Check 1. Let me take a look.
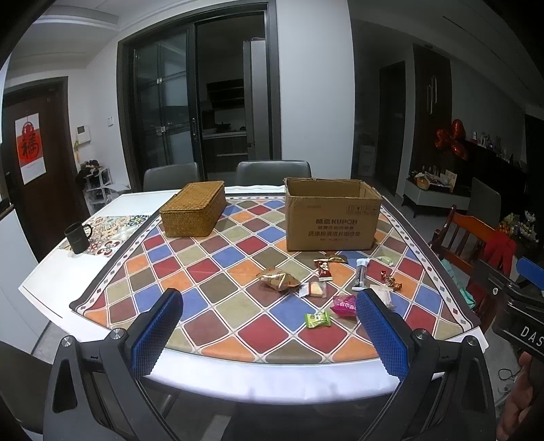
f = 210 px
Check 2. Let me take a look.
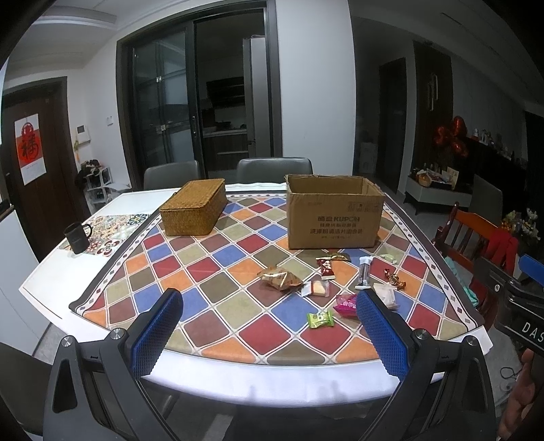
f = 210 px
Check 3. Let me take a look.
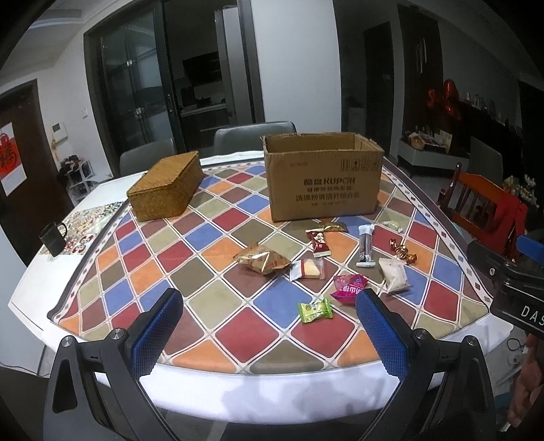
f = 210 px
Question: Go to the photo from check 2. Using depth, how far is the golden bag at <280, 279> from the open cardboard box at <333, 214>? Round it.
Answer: around 19 centimetres

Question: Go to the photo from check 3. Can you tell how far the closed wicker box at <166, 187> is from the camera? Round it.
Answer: around 45 centimetres

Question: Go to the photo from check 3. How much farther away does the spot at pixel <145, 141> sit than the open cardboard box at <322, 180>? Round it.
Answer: around 122 centimetres

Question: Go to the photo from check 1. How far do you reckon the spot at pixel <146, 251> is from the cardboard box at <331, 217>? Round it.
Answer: around 52 centimetres

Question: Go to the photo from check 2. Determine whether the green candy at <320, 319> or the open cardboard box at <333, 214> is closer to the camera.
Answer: the green candy

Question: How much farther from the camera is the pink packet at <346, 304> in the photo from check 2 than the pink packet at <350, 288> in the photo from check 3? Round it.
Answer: 7 centimetres

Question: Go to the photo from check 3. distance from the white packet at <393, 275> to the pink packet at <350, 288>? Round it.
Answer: around 8 centimetres

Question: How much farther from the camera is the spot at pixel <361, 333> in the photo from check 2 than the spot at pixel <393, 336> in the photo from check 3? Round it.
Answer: 24 centimetres

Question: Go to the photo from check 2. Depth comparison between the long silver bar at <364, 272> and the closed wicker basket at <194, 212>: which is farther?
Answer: the closed wicker basket

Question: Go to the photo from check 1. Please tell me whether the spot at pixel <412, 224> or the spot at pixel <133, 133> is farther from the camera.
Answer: the spot at pixel <412, 224>

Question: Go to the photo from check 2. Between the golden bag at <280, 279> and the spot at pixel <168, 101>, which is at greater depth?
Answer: the spot at pixel <168, 101>

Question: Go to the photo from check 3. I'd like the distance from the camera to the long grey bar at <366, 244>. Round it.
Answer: around 34 centimetres

